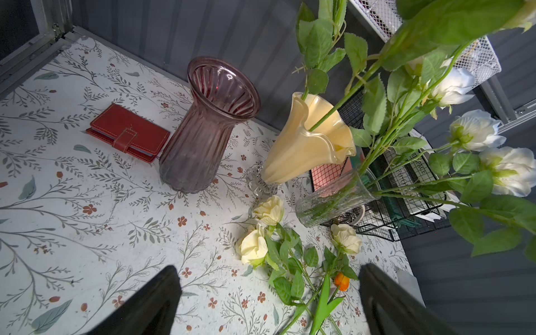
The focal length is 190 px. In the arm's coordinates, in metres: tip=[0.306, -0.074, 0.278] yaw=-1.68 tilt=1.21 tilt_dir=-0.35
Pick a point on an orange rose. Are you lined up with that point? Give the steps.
Orange rose: at (341, 280)
Spot straight below the gripper: (172, 309)
Error right in the picture: about 0.348 m
Error up in the picture: about 0.058 m
Picture right, in the arm's axes = (cos(yaw), sin(yaw)) = (cos(-1.68), sin(-1.68)) = (-0.109, -0.994)
Picture up, in the arm's axes = (-sin(yaw), cos(yaw)) = (0.994, -0.109)
Move = error right * picture right + error up * picture up = 0.348 * (-0.109, -0.994) + 0.058 * (0.994, -0.109) = (0.020, -0.352) m
New position = tip + move = (0.306, -0.074) + (0.020, -0.352) = (0.326, -0.426) m
Length of the move = sqrt(0.020^2 + (-0.352)^2) = 0.353 m
Lined up (within 0.02 m)? 0.353 >= 0.02, so no
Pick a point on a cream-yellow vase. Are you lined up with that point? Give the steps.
Cream-yellow vase: at (302, 149)
Spot straight below the gripper: (172, 309)
Error right in the picture: about 0.118 m
Error up in the picture: about 0.203 m
Picture right, in the arm's axes = (cos(yaw), sin(yaw)) = (cos(-1.68), sin(-1.68)) = (-0.109, -0.994)
Picture up, in the arm's axes = (-sin(yaw), cos(yaw)) = (0.994, -0.109)
Move = error right * picture right + error up * picture up = 0.118 * (-0.109, -0.994) + 0.203 * (0.994, -0.109) = (0.189, -0.139) m
New position = tip + move = (0.306, -0.074) + (0.189, -0.139) = (0.495, -0.213) m
Length of the move = sqrt(0.189^2 + (-0.139)^2) = 0.235 m
Lined up (within 0.02 m)? 0.235 >= 0.02, so no
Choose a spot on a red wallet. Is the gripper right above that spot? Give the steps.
Red wallet: at (133, 134)
Spot straight below the gripper: (172, 309)
Error right in the picture: about -0.141 m
Error up in the picture: about 0.232 m
Picture right, in the arm's axes = (cos(yaw), sin(yaw)) = (cos(-1.68), sin(-1.68)) = (-0.109, -0.994)
Picture up, in the arm's axes = (-sin(yaw), cos(yaw)) = (0.994, -0.109)
Move = error right * picture right + error up * picture up = -0.141 * (-0.109, -0.994) + 0.232 * (0.994, -0.109) = (0.246, 0.115) m
New position = tip + move = (0.306, -0.074) + (0.246, 0.115) = (0.552, 0.041) m
Length of the move = sqrt(0.246^2 + 0.115^2) = 0.272 m
Lined up (within 0.02 m)? 0.272 >= 0.02, so no
